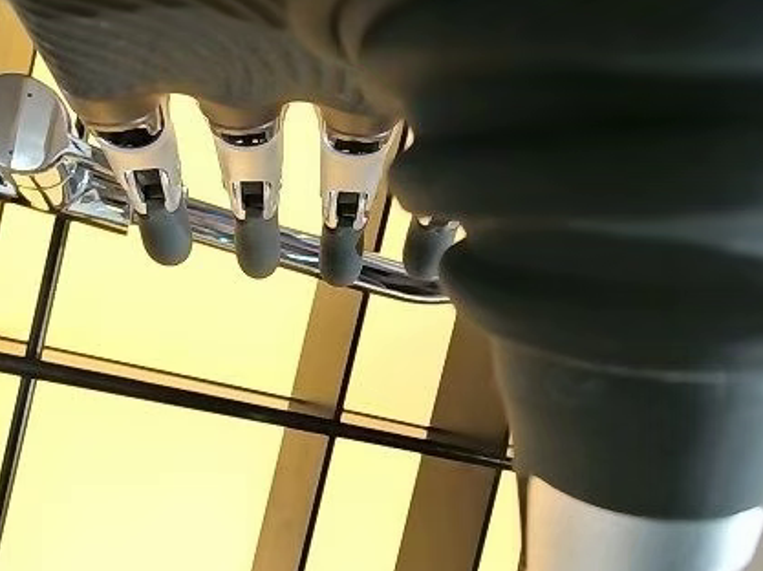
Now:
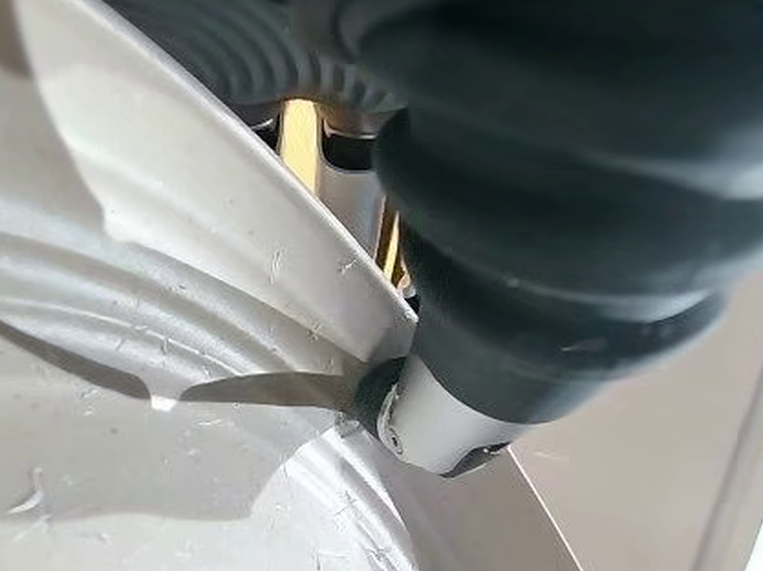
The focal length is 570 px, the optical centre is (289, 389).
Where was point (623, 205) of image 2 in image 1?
moved
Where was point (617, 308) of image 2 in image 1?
moved
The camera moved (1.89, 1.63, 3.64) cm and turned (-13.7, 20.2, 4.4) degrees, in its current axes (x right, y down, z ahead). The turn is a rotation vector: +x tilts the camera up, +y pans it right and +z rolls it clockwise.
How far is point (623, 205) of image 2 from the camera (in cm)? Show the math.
Same point in image 1: it moved, so can't triangulate
Depth by eye ~ 6.7 cm
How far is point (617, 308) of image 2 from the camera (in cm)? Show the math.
Same point in image 1: it moved, so can't triangulate
Depth by eye ~ 7.4 cm
